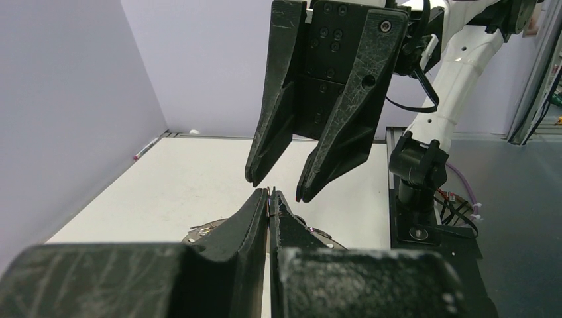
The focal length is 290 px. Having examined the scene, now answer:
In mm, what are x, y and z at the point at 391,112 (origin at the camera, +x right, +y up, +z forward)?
(314, 139, 803)

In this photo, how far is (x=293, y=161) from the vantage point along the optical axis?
747 millimetres

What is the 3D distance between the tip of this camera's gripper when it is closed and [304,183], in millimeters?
26

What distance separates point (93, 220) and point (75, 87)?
333mm

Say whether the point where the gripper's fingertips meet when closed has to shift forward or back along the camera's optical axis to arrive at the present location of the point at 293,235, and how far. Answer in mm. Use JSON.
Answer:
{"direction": "back", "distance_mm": 64}

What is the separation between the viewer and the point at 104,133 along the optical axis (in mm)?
799

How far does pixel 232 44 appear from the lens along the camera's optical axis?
80.0cm

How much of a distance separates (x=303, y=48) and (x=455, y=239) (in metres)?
0.457

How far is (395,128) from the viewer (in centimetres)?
81.5

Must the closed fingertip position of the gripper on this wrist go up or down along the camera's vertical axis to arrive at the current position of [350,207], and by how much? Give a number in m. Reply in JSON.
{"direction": "down", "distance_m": 0.075}

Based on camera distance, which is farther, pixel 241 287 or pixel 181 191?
pixel 181 191

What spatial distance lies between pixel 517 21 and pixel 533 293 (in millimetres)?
386

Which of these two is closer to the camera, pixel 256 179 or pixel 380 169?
pixel 256 179

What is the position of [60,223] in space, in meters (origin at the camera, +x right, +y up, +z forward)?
(-0.528, -0.147, 0.684)

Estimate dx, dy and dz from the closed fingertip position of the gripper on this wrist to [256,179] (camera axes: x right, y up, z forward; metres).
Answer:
(-0.009, 0.006, 0.030)

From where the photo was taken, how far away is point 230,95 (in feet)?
2.929

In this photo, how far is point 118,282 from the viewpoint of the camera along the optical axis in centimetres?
3.1

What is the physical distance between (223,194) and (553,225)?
632 mm

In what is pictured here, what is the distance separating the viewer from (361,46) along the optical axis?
17.2 centimetres

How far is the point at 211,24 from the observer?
0.785 metres

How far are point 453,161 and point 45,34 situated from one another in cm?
96.9

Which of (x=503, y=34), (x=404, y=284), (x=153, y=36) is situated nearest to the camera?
(x=404, y=284)

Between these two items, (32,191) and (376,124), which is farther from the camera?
(32,191)

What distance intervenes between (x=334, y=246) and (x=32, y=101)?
70.3 cm

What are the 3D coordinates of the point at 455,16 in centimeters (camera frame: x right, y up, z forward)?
(20.0, 16.5, 32.2)

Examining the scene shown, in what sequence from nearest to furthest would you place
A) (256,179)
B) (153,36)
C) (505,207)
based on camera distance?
(256,179) < (505,207) < (153,36)

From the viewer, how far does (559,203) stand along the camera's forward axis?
0.526m
